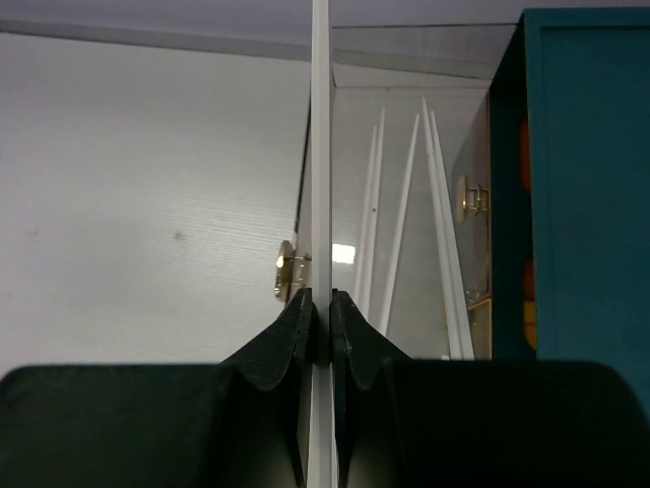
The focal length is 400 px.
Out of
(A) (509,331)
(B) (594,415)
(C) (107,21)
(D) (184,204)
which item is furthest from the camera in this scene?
(C) (107,21)

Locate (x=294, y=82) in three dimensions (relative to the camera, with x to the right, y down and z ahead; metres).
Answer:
(-0.035, -0.205, 0.514)

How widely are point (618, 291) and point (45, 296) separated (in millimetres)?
555

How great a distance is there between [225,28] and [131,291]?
0.363 metres

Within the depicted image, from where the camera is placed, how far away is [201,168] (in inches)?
19.56

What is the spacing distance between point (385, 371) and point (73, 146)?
607 mm

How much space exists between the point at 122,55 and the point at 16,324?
1.245ft

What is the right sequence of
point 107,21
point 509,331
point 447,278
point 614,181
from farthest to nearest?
point 107,21 > point 447,278 > point 509,331 > point 614,181

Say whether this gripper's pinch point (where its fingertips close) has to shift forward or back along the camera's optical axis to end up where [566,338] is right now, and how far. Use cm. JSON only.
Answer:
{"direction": "forward", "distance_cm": 4.0}

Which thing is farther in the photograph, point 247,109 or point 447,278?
point 247,109

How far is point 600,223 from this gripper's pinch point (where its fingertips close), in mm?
155

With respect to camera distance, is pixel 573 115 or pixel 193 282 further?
pixel 193 282

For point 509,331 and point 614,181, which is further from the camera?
point 509,331

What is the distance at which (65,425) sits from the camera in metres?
0.031

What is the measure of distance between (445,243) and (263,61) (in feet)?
1.090

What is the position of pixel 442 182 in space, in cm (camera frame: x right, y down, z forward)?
(14.3, -7.1, 47.2)

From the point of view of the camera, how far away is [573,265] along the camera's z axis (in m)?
0.198

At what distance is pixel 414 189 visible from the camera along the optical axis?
1.553 feet

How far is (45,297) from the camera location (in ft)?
1.559

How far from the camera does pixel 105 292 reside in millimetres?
469

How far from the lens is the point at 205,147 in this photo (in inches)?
19.82

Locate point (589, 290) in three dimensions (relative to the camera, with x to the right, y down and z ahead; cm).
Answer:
(13.1, 2.3, 19.4)

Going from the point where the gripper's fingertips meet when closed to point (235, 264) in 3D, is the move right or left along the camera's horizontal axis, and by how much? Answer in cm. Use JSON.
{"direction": "left", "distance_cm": 9.9}

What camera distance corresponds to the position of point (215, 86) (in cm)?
52.5

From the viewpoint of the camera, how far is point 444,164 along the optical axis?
0.477 m

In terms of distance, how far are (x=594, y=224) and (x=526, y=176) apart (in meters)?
0.089

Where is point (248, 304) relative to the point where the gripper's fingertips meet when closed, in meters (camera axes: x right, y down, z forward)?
(-0.082, 0.048, 0.298)
